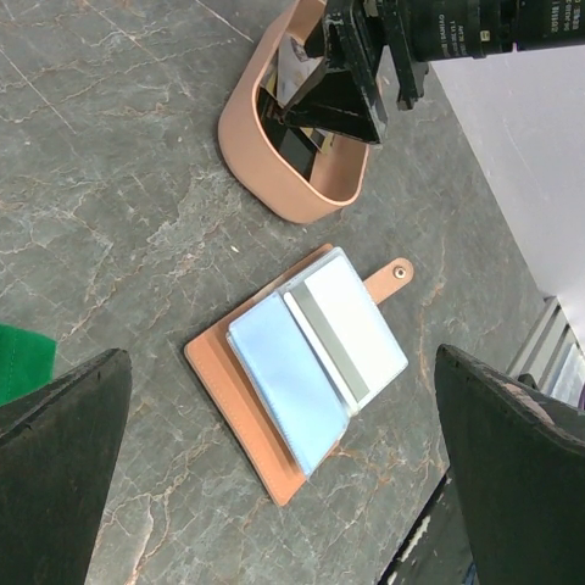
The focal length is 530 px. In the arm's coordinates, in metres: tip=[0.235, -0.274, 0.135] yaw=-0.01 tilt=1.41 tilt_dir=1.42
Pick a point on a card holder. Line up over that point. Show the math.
Card holder: pixel (212, 358)
Going straight down, the gripper lands at: (94, 434)
Error right in the image ≈ 0.054 m
Error up in the image ≈ 0.046 m
Image right, in the arm's axes = (cos(yaw), sin(yaw)) = (cos(-0.01), sin(-0.01)) = (1.000, -0.010)
Image up, in the arm's axes = (-sin(yaw), cos(yaw)) = (0.010, 1.000)
Move = error right × image right + error up × image up = 0.054 × (1.000, -0.010) + 0.046 × (0.010, 1.000) = (0.054, 0.045) m
Goal = tip + move = (0.235, -0.274) + (0.054, 0.045) = (0.289, -0.229) m
Length of the move = √(0.054² + 0.045²) = 0.070 m
Lined up before moving (within 0.02 m)? 0.070 ≥ 0.02, so no
